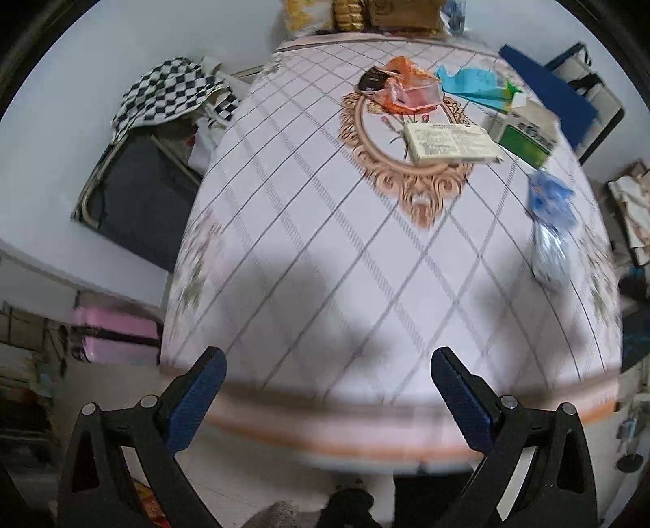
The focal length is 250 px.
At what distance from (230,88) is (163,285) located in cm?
94.1

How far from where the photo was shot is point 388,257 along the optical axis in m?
0.248

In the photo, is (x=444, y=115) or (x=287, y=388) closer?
(x=287, y=388)

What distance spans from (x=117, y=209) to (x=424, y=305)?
97.7cm

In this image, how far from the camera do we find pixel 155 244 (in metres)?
0.851

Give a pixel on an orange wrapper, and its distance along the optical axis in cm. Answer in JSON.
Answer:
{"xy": [406, 87], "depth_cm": 30.1}

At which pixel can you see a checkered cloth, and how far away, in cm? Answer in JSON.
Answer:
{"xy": [170, 95], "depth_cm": 62.5}

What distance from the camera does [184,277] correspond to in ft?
0.947

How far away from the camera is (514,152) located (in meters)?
0.256

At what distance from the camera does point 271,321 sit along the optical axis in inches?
9.84

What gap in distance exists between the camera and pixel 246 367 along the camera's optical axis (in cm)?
24.0

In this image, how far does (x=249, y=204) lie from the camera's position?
30.2cm

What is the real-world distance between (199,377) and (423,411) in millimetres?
203

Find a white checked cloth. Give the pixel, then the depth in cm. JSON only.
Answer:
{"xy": [325, 252], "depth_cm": 26.2}

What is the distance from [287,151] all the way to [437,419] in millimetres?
373

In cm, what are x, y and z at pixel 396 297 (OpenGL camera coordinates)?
(6.7, -2.1, -23.4)

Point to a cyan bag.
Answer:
(475,83)

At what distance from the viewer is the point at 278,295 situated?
10.12 inches

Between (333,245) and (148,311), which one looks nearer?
(333,245)

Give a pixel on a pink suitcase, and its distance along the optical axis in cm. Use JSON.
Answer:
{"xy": [115, 335], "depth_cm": 70.3}

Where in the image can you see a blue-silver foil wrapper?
(551, 219)

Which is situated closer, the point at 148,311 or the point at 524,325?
the point at 524,325

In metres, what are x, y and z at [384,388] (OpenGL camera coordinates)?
(0.054, -0.104, -0.211)
